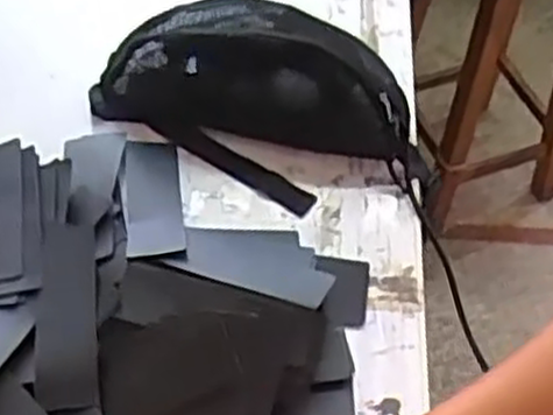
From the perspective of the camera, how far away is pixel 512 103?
182.0cm

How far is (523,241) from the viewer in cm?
177.9

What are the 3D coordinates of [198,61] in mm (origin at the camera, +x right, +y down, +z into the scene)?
(-72, -134, 833)

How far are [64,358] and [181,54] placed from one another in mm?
310

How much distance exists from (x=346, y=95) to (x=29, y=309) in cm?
35.4

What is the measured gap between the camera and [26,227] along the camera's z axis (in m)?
0.70

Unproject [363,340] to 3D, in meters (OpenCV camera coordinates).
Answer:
(0.069, 0.106, 0.718)

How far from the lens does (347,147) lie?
888 mm

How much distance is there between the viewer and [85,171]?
0.79m

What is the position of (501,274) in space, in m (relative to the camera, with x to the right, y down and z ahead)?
(0.412, 0.123, 1.665)

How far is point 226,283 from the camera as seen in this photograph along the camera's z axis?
2.313 ft

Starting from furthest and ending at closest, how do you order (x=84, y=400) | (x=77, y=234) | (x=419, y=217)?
(x=419, y=217)
(x=77, y=234)
(x=84, y=400)

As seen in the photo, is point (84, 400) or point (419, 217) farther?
point (419, 217)

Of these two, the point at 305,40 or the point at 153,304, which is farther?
the point at 305,40

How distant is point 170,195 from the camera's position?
2.634 feet

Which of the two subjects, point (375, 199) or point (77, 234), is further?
point (375, 199)

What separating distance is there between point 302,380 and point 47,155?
0.983 ft

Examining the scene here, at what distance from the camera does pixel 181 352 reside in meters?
0.65

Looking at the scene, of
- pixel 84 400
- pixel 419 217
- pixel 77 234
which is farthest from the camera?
pixel 419 217

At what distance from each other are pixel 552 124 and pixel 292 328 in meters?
1.14

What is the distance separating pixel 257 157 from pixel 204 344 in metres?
0.23

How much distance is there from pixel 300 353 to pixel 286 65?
27.6 cm

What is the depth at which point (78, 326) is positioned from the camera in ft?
2.22
